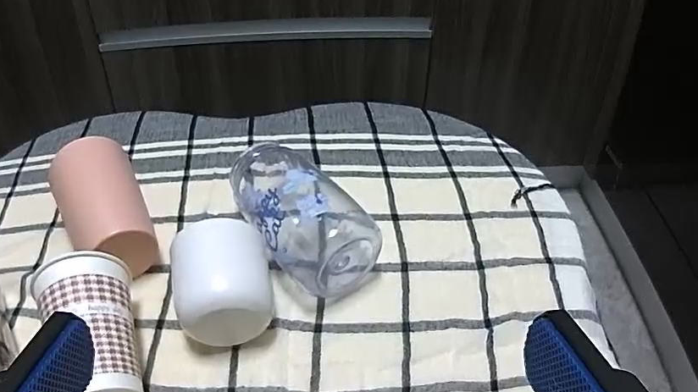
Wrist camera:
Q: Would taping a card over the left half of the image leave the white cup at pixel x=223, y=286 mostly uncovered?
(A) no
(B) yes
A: (A) no
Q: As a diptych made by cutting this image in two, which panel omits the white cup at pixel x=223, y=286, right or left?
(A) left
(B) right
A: (B) right
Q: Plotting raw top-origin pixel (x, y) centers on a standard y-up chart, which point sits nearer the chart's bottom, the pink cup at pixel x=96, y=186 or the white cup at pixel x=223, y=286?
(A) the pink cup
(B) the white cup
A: (A) the pink cup
